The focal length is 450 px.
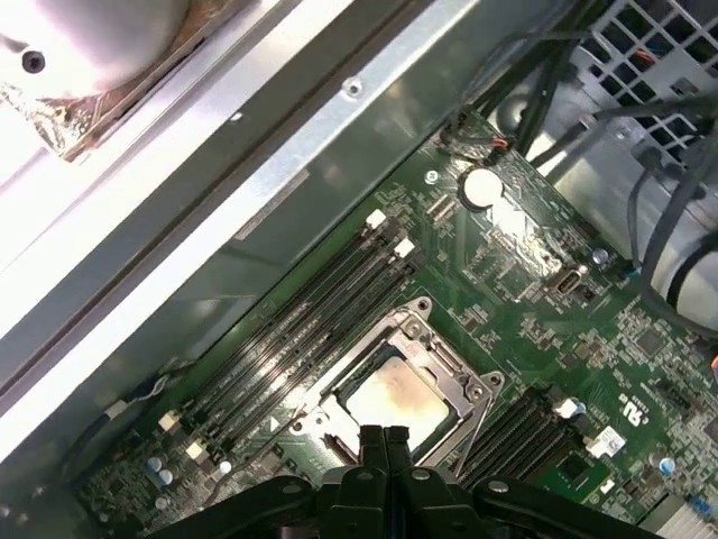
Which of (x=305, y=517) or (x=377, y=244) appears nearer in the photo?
(x=305, y=517)

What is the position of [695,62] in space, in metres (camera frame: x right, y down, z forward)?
(0.150, -0.094, 0.196)

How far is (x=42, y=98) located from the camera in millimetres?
259

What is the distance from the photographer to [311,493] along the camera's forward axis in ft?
0.347

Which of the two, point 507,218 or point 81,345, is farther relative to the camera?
point 507,218

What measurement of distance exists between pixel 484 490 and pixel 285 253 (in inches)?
5.00

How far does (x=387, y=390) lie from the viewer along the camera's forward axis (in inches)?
9.08

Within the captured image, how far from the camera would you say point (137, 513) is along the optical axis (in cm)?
23.9

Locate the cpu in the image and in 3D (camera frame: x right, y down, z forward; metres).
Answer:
(387, 395), at (0.016, 0.063, 0.231)

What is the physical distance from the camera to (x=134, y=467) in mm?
240

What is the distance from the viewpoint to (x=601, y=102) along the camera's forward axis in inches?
10.05

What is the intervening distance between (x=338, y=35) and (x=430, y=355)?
0.568 ft

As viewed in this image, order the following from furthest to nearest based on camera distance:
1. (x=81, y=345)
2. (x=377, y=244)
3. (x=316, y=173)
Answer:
(x=377, y=244)
(x=316, y=173)
(x=81, y=345)

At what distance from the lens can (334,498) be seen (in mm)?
105

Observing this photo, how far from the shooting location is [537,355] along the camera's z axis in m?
0.238

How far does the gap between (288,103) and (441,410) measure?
0.600ft

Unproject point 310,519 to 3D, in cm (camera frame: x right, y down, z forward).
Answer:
(-1.1, 5.7, 10.3)

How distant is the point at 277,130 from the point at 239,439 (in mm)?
191
